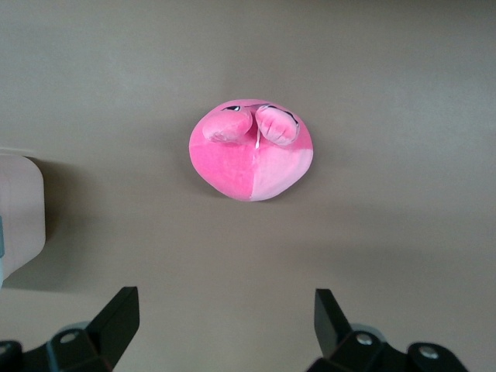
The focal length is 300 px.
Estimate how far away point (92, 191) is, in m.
0.549
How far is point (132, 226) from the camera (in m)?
0.559
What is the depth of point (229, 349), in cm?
60.0
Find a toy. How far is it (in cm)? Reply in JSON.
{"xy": [252, 151], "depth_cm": 38.2}
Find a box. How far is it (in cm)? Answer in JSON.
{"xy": [19, 209], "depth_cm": 47.1}
